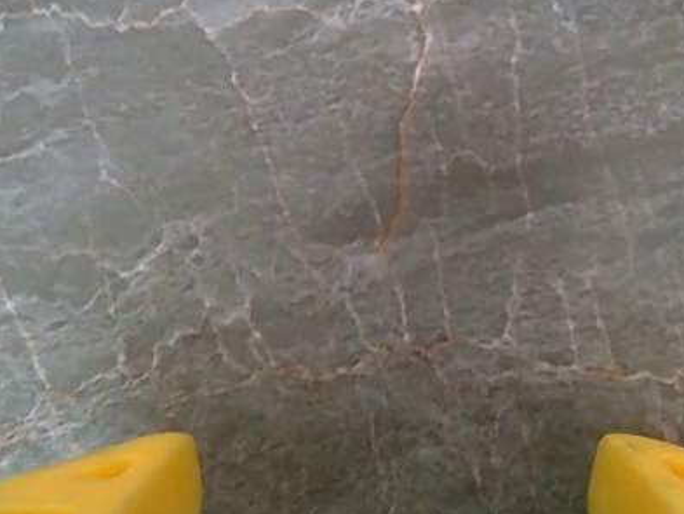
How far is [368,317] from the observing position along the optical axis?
0.314 ft

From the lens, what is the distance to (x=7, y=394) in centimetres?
10.7

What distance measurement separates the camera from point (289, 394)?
99 mm

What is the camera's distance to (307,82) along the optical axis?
93mm

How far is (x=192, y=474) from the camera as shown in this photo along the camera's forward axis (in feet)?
0.309

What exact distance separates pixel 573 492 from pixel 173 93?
0.079 m

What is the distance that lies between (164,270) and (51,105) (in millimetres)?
29

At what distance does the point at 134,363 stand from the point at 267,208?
0.030 metres

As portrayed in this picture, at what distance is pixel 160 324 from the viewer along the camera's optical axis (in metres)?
0.101

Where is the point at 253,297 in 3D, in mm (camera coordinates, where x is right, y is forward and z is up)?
(-12, 98, -6)

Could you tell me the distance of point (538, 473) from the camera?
94 mm

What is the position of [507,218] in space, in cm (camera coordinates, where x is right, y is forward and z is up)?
(2.2, 9.0, 0.5)

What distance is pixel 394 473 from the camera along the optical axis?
3.86 inches

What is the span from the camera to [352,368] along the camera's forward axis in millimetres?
97

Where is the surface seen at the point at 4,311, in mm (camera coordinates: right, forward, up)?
(-50, 105, -8)

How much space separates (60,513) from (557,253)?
0.216ft

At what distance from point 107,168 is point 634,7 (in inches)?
2.98

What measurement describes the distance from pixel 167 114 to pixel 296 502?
0.058 meters
